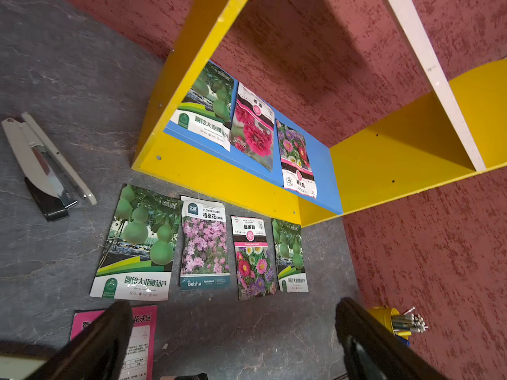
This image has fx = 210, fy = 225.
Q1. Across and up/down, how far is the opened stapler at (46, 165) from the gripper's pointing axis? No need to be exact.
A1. left by 26 centimetres, down by 2 centimetres

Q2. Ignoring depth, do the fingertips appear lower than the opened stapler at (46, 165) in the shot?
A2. yes

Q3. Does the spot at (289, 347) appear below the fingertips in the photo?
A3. yes

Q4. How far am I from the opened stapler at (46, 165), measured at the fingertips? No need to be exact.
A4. 35 centimetres

